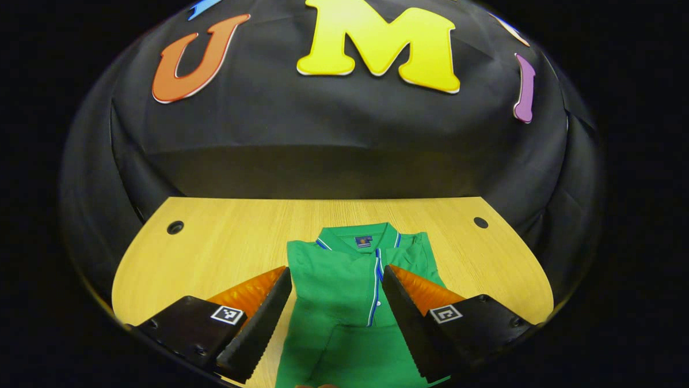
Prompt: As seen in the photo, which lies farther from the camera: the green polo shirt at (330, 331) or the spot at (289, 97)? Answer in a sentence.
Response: The spot at (289, 97) is farther.

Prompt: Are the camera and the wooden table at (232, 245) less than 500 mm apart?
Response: yes

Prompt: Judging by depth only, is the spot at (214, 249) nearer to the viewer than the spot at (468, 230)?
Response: yes

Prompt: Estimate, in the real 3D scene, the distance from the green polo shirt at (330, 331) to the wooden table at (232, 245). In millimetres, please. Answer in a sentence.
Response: I get 255 mm.

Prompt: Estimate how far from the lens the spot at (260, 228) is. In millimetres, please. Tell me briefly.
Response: Approximately 357 mm.

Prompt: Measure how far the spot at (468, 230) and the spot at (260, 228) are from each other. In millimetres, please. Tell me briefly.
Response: Around 501 mm, point to point.

